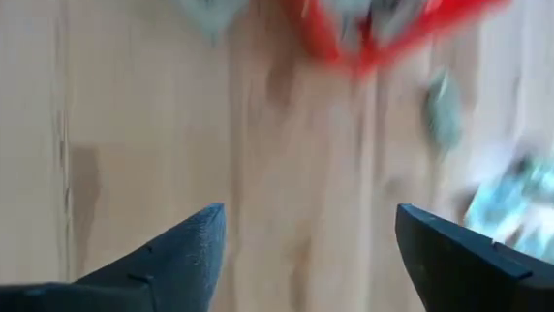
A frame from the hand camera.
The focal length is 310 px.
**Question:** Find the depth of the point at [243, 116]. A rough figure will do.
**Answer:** 18 centimetres

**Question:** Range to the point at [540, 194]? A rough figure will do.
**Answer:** 25 centimetres

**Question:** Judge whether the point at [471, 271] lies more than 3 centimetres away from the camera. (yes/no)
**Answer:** yes

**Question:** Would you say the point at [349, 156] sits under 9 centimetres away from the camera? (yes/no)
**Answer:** no

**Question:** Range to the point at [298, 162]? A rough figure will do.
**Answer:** 19 centimetres

